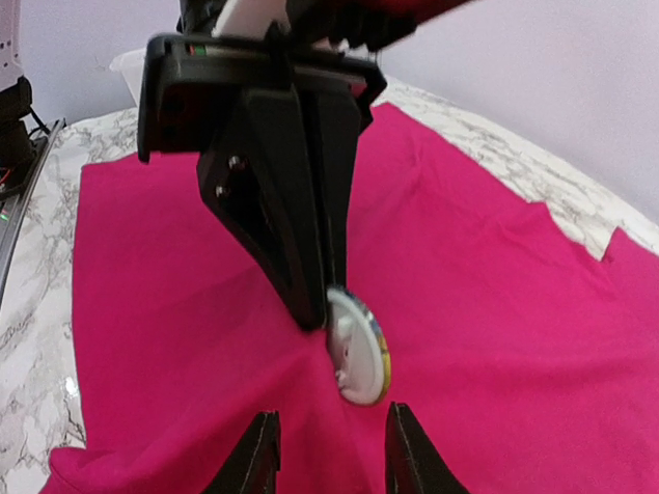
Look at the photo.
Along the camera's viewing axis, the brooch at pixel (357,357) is 10.6 cm out.
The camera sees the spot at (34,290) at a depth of 21.9 cm.
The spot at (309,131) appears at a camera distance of 11.9 cm.
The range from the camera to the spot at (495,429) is 16.0 cm.
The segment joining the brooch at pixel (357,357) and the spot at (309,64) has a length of 10.6 cm.
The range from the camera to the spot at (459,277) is 25.2 cm.
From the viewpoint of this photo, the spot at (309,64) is 12.5 cm away.
